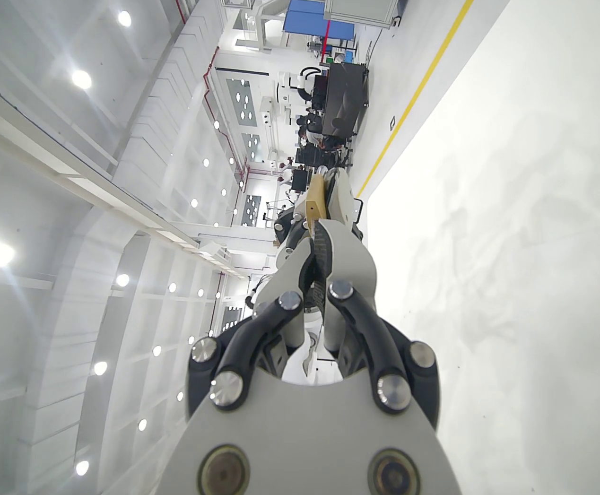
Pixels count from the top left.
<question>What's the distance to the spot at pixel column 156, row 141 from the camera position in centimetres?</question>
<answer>378</answer>
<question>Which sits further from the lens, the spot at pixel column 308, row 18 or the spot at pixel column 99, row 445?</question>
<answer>spot at pixel column 308, row 18</answer>
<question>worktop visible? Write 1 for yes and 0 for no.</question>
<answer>1</answer>
